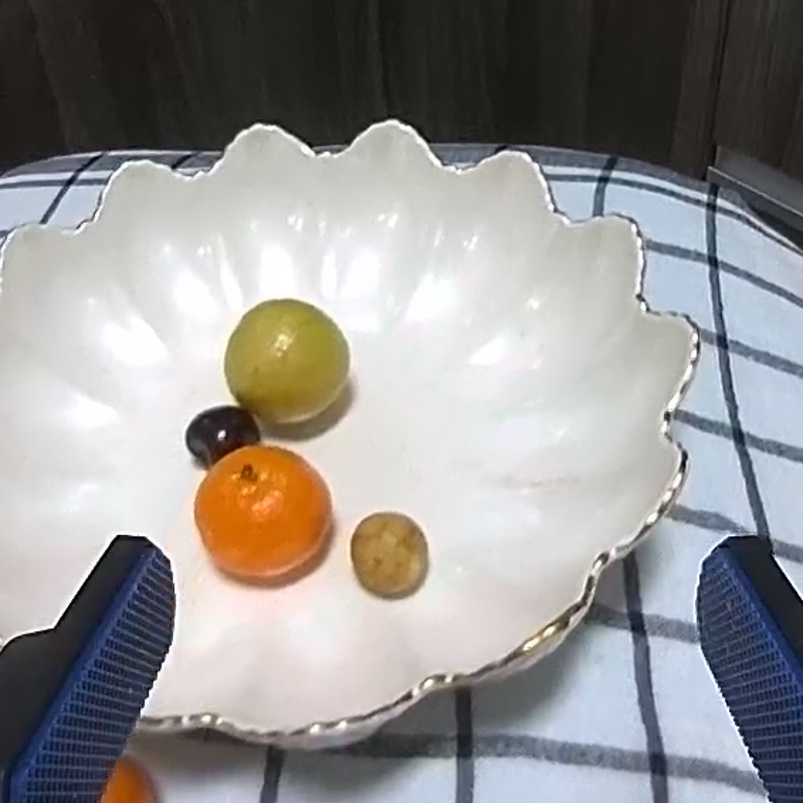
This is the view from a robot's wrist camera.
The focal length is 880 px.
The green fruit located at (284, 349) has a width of 1.8 in.
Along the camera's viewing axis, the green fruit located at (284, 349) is 12.5 in out.
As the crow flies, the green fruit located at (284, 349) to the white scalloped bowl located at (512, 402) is 3.7 in.
